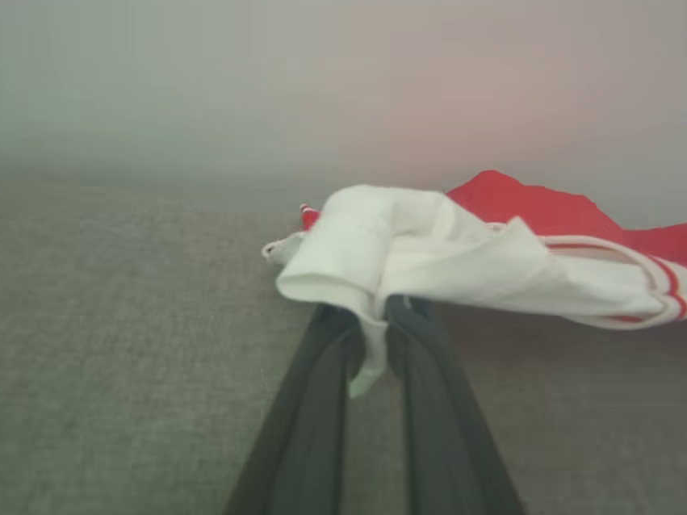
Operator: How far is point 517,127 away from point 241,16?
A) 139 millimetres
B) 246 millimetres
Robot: B)
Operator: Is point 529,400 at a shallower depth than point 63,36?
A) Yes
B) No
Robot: A)
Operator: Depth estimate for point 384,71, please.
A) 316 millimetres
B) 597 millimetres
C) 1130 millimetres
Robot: A)
